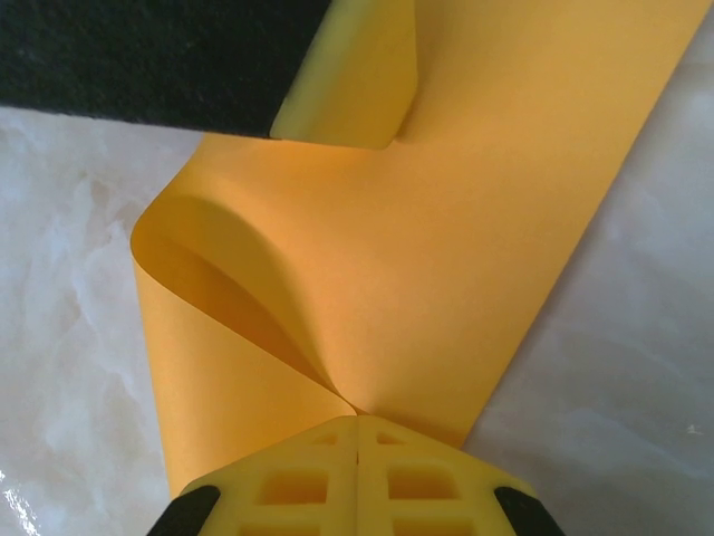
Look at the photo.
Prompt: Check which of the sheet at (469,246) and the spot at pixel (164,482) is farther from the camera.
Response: The farther one is the spot at pixel (164,482).

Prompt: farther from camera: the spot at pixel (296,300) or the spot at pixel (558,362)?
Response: That's the spot at pixel (296,300).

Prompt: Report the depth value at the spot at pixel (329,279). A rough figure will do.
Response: About 10 cm from the camera.

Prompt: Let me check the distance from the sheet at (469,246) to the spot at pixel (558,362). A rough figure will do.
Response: Close to 3 cm.

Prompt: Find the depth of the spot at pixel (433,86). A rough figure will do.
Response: It's about 10 cm away.

